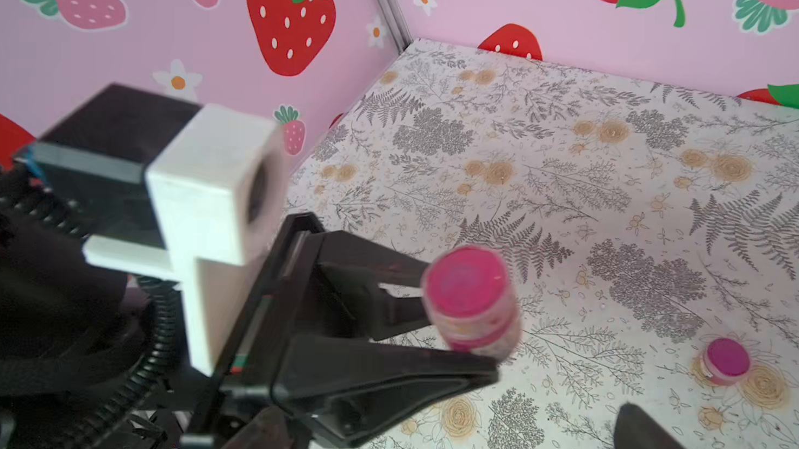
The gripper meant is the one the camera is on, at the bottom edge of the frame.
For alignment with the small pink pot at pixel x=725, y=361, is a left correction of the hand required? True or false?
False
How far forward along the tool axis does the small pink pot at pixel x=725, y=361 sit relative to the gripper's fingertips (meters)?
About 0.18 meters along the axis.
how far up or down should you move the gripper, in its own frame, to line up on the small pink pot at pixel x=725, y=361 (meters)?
The gripper should go 0.16 meters down.
